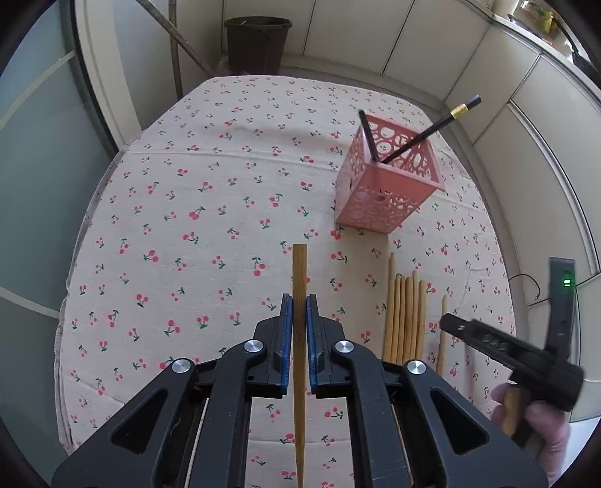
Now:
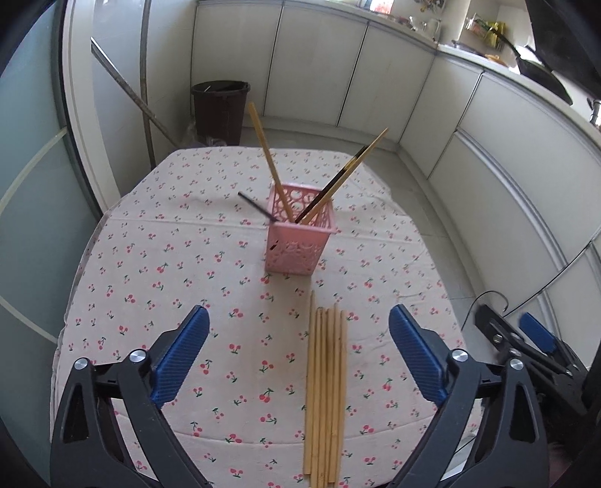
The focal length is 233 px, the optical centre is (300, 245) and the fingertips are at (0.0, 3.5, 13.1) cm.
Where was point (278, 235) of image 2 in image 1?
[376, 179]
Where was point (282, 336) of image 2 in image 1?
[357, 309]
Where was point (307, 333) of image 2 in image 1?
[385, 306]
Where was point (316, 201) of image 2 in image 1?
[410, 145]
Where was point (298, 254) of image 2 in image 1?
[387, 206]
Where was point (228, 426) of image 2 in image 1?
[284, 425]
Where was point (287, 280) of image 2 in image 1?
[362, 237]
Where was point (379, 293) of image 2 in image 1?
[453, 263]
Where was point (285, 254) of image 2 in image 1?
[371, 205]
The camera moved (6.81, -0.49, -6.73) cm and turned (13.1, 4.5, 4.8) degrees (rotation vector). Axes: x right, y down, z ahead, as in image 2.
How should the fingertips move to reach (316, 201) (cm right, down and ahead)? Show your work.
Match in image 1: (410, 145)
Lens distortion: too large to triangulate
Depth by eye ≈ 29.0 cm
Right of the camera ≈ 2.1 cm
Down from the camera ≈ -5.6 cm
From the fingertips = (right, down, depth) − fingertips = (2.1, -5.6, 29.0) − (0.0, 3.5, 13.1) = (2.1, -9.1, 15.9) cm
Is that point where the fingertips would close? no
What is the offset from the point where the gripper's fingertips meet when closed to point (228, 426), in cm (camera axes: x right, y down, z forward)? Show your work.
Match in image 1: (284, 425)
Lens distortion: too large to triangulate
Depth by eye ≈ 18.5 cm
Right of the camera ≈ -7.7 cm
Down from the camera ≈ 19.5 cm
From the fingertips = (right, down, depth) − fingertips = (-7.7, 19.5, 18.5) − (0.0, 3.5, 13.1) = (-7.7, 16.0, 5.4) cm
Is that point where the fingertips would close? no
